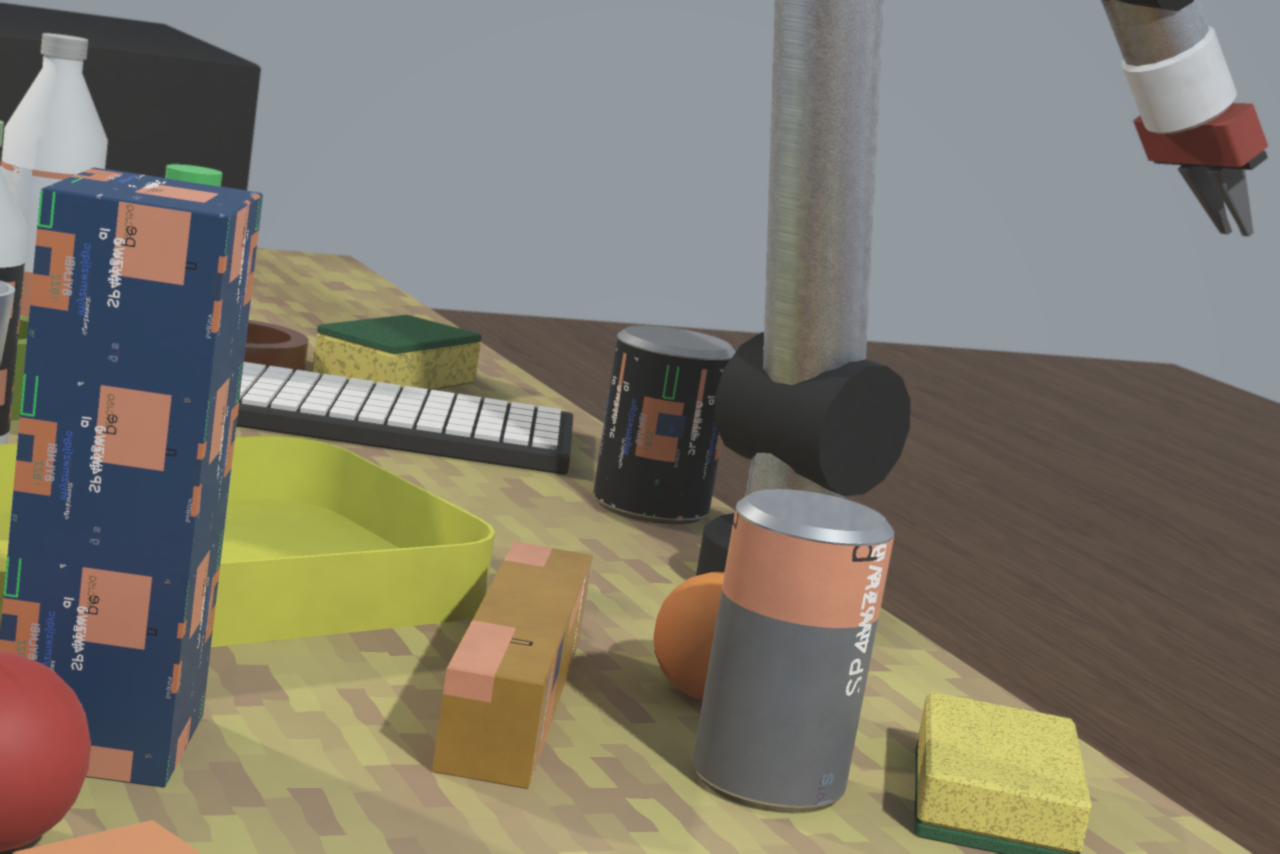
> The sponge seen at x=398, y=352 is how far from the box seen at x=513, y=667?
0.665 meters.
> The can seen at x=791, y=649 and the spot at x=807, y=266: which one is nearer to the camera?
The can seen at x=791, y=649.
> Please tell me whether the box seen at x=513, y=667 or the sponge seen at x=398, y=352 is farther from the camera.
The sponge.
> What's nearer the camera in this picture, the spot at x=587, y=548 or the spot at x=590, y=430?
The spot at x=587, y=548.
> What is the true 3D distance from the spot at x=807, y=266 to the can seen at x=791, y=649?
0.297 meters.
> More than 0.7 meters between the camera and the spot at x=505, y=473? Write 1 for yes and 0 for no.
1
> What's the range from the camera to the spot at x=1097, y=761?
0.960 meters.
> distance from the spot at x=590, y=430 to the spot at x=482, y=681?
0.660 meters.
